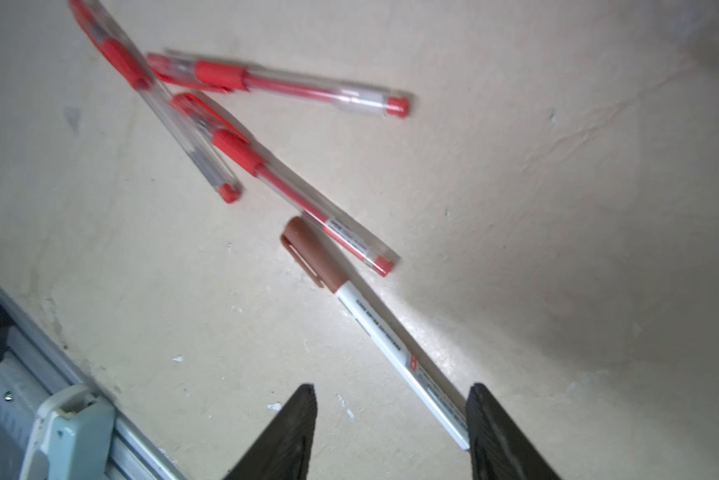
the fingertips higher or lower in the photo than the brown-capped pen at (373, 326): lower
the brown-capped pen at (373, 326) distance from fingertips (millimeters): 52
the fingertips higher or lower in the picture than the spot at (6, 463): higher
